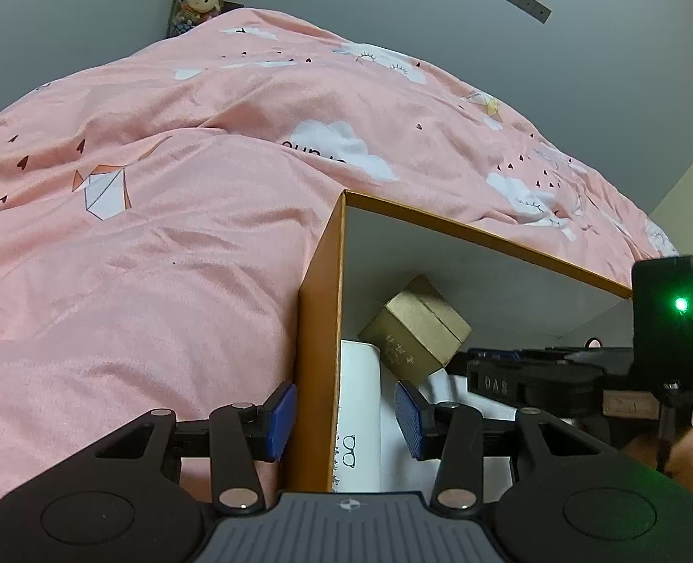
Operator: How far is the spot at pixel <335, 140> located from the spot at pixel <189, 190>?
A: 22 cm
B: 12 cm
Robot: A
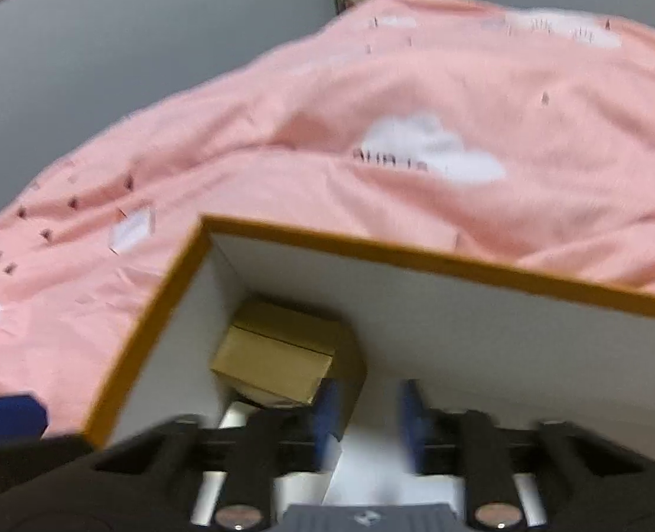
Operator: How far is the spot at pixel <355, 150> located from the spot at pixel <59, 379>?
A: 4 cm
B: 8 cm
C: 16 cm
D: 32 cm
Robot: D
